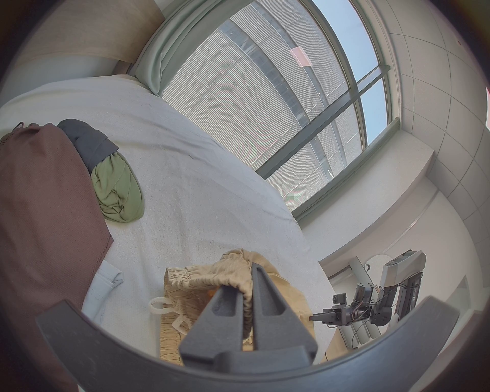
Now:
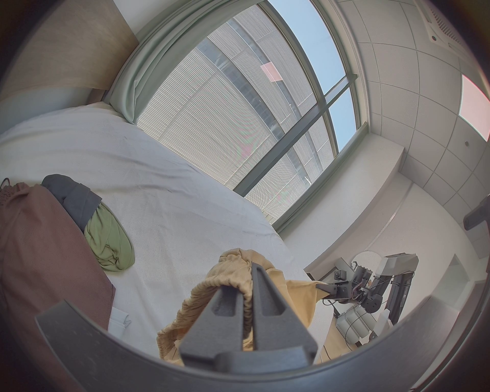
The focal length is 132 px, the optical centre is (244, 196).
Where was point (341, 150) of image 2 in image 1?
[369, 144]
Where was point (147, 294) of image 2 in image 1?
[149, 253]
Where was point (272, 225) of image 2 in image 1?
[291, 212]
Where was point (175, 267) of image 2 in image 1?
[187, 230]
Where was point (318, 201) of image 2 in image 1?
[341, 194]
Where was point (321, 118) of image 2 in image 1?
[350, 107]
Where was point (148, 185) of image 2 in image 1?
[169, 147]
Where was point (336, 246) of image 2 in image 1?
[353, 244]
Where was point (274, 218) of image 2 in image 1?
[293, 207]
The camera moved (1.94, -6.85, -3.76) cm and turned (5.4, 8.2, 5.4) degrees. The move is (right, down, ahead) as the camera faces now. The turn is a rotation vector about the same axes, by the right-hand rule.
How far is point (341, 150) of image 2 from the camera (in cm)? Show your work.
Match in image 1: (369, 144)
Lens distortion: too large to triangulate
Depth by eye: about 198.3 cm
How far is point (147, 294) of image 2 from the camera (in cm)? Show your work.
Match in image 1: (149, 253)
Lens distortion: too large to triangulate
Depth by eye: about 18.9 cm
